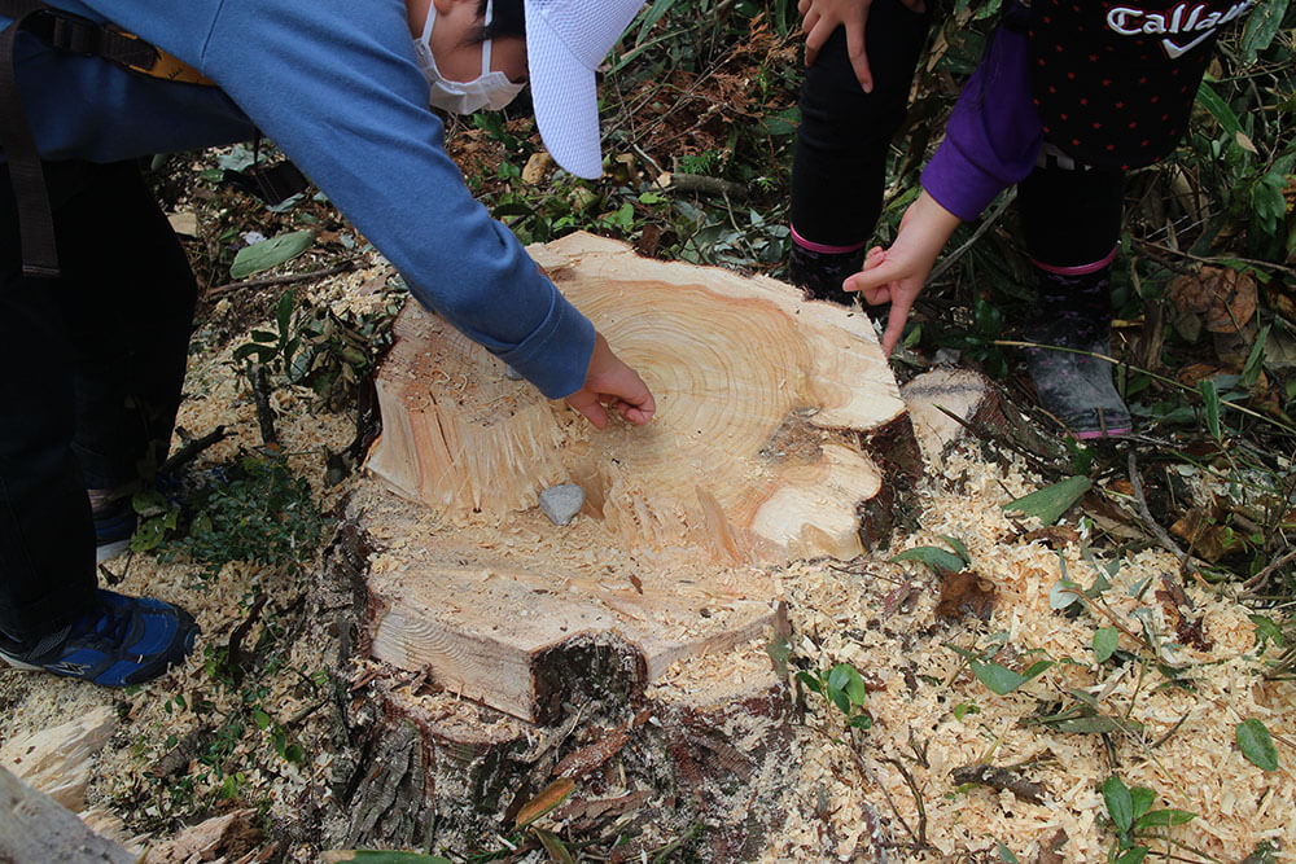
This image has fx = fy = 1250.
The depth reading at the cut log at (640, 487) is 108.3 cm.
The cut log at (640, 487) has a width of 48.6 cm.
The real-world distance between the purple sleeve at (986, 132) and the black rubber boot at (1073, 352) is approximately 29.6 cm.
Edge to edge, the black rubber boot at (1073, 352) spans 8.9 cm.
